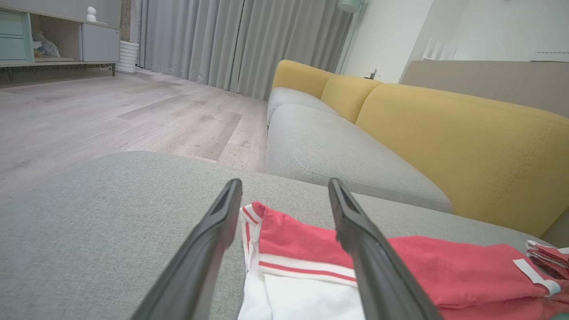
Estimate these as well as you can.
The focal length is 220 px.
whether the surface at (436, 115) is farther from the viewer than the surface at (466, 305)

yes

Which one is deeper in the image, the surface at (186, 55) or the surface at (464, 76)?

surface at (186, 55)

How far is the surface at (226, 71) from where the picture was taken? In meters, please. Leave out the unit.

3.3

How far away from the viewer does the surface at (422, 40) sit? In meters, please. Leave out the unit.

1.6

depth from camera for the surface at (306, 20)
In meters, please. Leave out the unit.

3.1

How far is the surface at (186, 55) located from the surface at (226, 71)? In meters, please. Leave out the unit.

0.6

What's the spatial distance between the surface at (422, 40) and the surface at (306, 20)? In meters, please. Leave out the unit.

2.1

